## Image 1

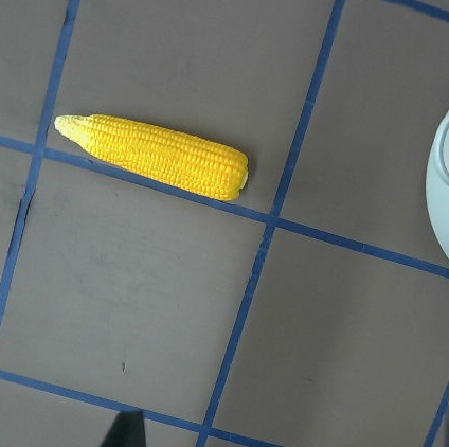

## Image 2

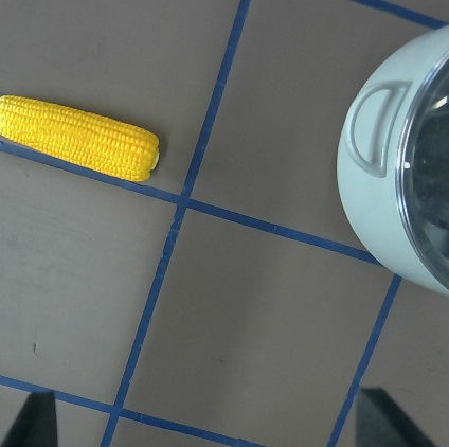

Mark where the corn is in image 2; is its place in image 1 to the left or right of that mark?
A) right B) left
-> A) right
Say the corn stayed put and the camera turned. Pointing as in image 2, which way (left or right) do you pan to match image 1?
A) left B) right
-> A) left
